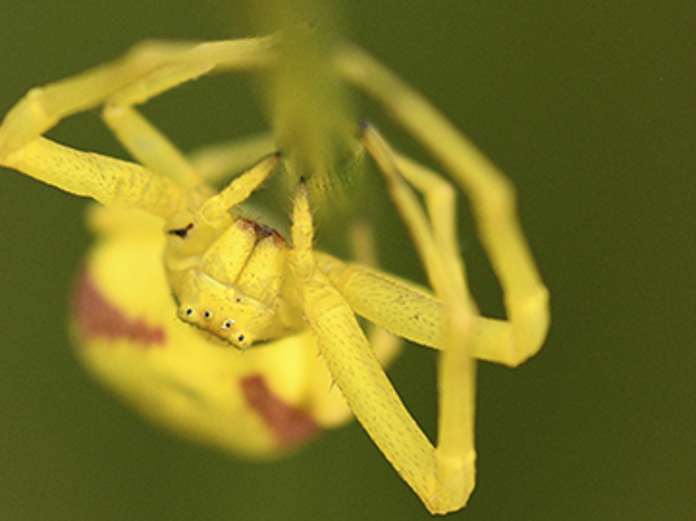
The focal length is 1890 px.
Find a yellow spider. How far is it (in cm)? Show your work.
Position in the image: (270, 290)
Opposite edges: (0, 128), (517, 363)
Apparent size = sqrt((517 - 0)^2 + (363 - 128)^2) = 568 px
Real size ≈ 1.5 cm
Depth = focal length * real size / apparent size = 1890 * 1.5 / 568 = 5.0 cm
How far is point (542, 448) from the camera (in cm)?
6.4
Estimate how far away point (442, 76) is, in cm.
6.5
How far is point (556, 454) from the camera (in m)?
0.064
